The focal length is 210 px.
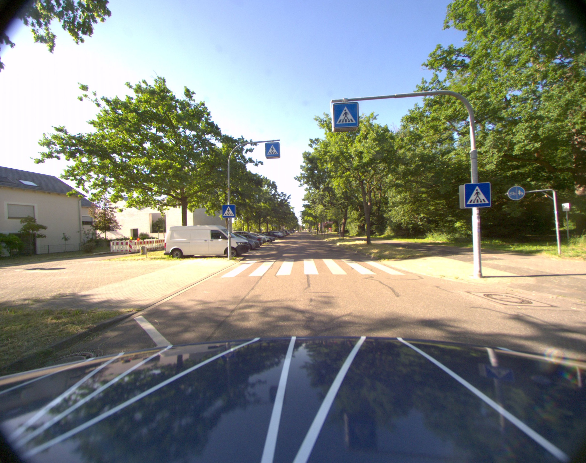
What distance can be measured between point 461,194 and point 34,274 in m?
17.8

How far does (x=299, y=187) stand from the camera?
3351 centimetres

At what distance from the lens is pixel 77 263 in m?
12.4

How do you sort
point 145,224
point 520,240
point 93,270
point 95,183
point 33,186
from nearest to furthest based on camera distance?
point 93,270
point 95,183
point 520,240
point 33,186
point 145,224

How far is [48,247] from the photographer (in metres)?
22.9

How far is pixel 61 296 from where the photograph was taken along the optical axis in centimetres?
603

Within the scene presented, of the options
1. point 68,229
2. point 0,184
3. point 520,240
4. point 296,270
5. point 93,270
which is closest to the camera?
point 296,270

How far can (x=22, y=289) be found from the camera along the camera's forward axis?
22.5 feet

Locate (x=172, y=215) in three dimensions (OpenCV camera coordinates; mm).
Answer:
(-25778, -3825, 43609)

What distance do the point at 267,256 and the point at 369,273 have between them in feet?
26.0

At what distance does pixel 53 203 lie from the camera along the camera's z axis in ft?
76.6

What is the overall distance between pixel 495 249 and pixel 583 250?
3214mm

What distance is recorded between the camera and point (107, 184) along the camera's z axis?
14795mm

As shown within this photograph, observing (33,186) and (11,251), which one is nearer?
(11,251)

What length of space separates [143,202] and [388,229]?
29897 mm

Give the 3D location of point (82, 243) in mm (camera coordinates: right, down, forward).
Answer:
(-25724, 1161, 25027)

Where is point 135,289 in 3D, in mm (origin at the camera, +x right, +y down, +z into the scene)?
(-5016, 1776, 6513)

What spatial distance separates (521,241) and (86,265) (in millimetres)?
30445

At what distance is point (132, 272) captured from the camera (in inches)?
369

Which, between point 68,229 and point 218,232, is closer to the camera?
point 218,232

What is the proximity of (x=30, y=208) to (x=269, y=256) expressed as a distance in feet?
90.6

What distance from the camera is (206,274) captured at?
8698 millimetres

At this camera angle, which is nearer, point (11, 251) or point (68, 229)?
point (11, 251)
